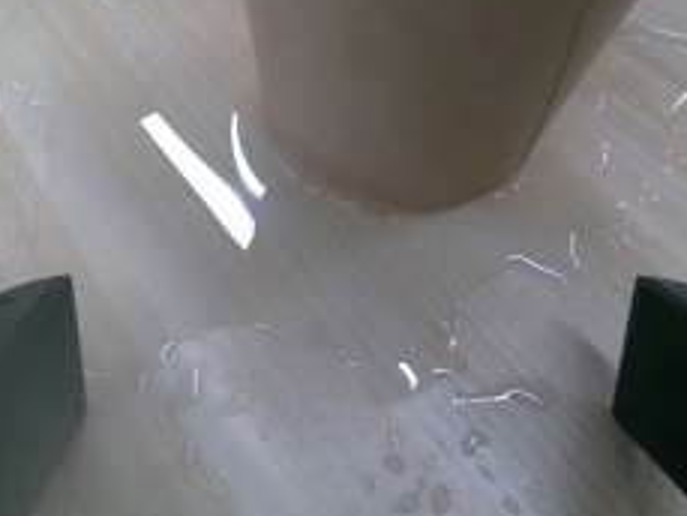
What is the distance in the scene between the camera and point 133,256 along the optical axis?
0.113 m

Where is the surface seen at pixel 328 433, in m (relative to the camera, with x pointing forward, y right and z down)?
(0.101, -0.002, 0.027)

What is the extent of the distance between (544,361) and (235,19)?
9.6cm

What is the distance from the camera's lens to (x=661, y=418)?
86mm

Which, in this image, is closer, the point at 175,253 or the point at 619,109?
the point at 175,253

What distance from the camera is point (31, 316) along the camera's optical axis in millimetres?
71

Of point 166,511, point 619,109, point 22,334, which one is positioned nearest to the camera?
point 22,334

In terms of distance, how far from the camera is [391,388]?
10.5 centimetres

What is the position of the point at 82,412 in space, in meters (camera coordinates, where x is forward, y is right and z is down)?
(0.098, -0.041, 0.024)

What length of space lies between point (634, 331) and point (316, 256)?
0.052m

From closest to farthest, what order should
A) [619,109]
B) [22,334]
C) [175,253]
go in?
[22,334]
[175,253]
[619,109]

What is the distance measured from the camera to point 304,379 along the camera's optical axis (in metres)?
0.105

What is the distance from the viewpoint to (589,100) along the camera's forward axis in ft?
0.453

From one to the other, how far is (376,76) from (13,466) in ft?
0.215

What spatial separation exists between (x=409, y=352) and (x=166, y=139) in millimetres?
63

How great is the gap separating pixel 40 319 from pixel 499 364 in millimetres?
71

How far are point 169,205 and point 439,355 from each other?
0.055m

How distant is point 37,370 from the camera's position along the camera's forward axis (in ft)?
0.237

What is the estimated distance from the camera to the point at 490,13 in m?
0.077

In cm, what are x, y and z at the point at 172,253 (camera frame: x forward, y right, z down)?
(11.4, -3.1, -0.1)

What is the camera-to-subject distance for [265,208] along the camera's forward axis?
0.120 m

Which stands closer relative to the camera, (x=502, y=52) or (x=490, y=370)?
(x=502, y=52)

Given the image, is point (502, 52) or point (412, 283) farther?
point (412, 283)
